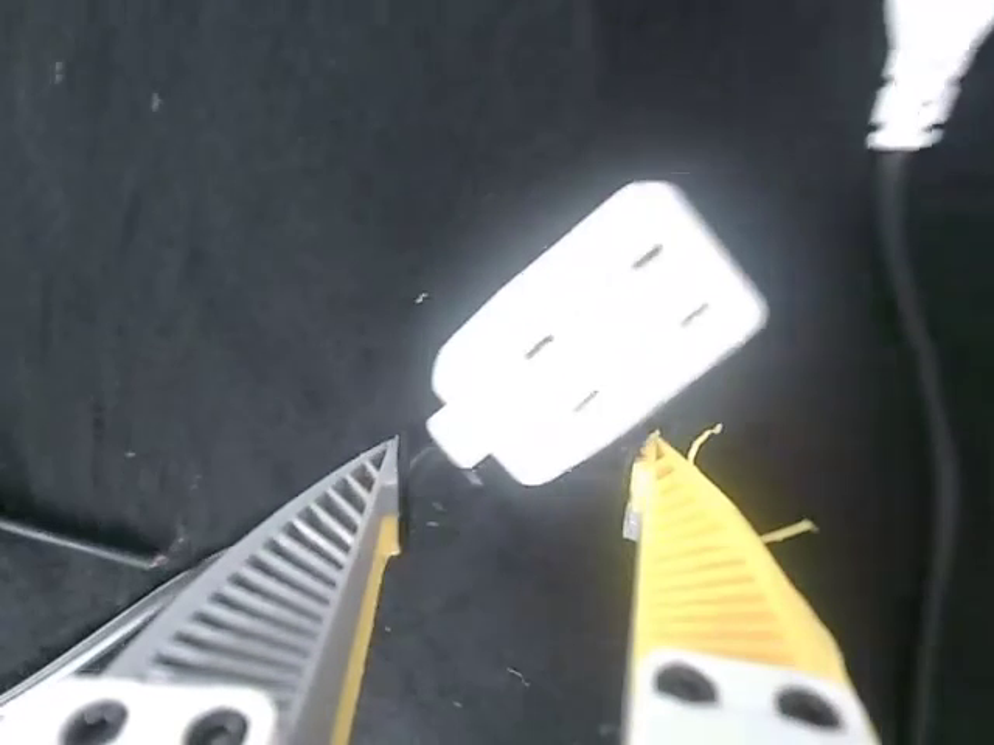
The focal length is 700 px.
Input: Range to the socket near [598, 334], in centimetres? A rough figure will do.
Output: Estimated at 13cm.
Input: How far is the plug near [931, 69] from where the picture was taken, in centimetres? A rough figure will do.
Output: I'd estimate 12cm.
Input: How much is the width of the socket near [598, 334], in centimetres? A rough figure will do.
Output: Just about 4cm.
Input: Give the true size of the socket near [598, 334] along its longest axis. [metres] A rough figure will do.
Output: Maybe 0.07m.
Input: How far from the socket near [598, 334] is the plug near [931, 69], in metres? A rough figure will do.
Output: About 0.07m.
